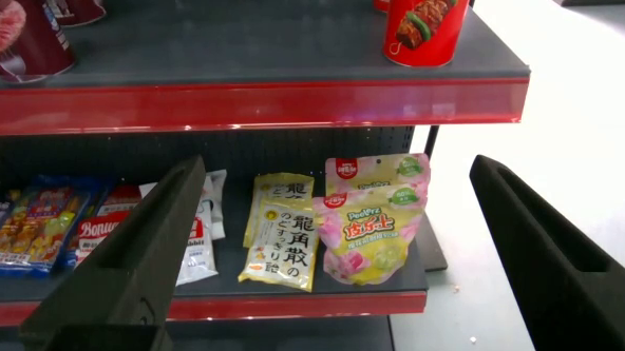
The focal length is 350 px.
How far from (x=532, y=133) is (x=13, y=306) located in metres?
2.00

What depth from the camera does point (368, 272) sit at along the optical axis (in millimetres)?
597

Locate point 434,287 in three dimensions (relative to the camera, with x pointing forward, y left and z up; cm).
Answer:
(112.8, -39.4, -36.4)

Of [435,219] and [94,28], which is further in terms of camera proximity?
[435,219]

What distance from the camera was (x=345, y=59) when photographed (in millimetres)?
320

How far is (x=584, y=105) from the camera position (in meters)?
1.84

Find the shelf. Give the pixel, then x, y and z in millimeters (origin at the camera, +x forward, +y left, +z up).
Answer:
[246, 103], at (302, 58, 62)

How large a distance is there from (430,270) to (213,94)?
106.0 centimetres

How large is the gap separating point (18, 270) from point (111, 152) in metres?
0.28

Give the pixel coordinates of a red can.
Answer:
(427, 27)

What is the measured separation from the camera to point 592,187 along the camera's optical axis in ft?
4.91

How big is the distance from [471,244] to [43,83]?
1267mm

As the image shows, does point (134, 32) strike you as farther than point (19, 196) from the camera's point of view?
No

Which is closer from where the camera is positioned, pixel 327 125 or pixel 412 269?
pixel 327 125

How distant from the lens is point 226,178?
2.655 feet

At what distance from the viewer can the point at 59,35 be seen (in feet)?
1.00

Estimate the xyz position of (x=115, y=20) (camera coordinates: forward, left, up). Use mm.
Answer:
(419, 240, 189)

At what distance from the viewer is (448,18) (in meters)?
0.28

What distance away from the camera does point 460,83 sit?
30.4cm
